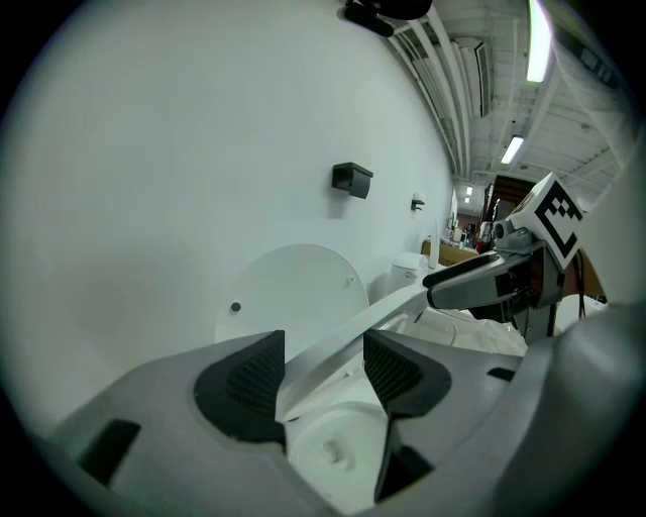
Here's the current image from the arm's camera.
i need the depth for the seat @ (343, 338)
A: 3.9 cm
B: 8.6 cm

B

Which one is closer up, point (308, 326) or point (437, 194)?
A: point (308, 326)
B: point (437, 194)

A

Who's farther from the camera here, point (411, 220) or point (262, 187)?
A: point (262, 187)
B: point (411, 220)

B

